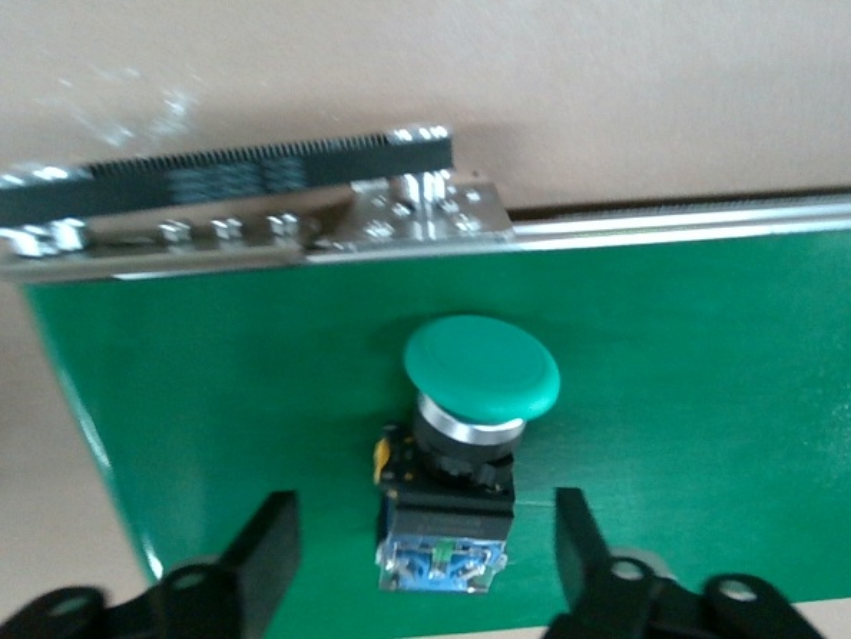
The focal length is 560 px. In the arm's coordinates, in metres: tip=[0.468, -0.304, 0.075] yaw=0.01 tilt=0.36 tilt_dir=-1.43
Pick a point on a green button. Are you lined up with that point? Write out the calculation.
Green button: pixel (459, 437)
Where the gripper would land: (428, 511)
Gap right in the picture ~ 0.009 m
Gap up in the picture ~ 0.030 m
Picture right, in the arm's axes = (cos(yaw), sin(yaw)) = (cos(0.01), sin(0.01)) = (1.000, 0.010)
Picture up, in the arm's axes = (-sin(yaw), cos(yaw)) = (-0.010, 1.000)
Move = gap right * picture right + gap up * picture up = 0.009 * (1.000, 0.010) + 0.030 * (-0.010, 1.000) = (0.009, 0.030) m
Goal = tip + move = (0.468, -0.304) + (0.009, 0.030) = (0.477, -0.274) m
Length of the move = sqrt(0.009**2 + 0.030**2) = 0.031 m
Lined up (within 0.02 m)? 0.031 >= 0.02, so no
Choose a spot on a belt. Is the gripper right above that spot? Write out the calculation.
Belt: pixel (745, 367)
Where the gripper would land: (428, 511)
Gap right in the picture ~ 0.095 m
Gap up in the picture ~ 0.037 m
Picture right, in the arm's axes = (cos(yaw), sin(yaw)) = (cos(0.01), sin(0.01)) = (1.000, 0.010)
Picture up, in the arm's axes = (-sin(yaw), cos(yaw)) = (-0.010, 1.000)
Move = gap right * picture right + gap up * picture up = 0.095 * (1.000, 0.010) + 0.037 * (-0.010, 1.000) = (0.095, 0.038) m
Goal = tip + move = (0.468, -0.304) + (0.095, 0.038) = (0.563, -0.266) m
Length of the move = sqrt(0.095**2 + 0.038**2) = 0.102 m
Lined up (within 0.02 m)? 0.102 >= 0.02, so no
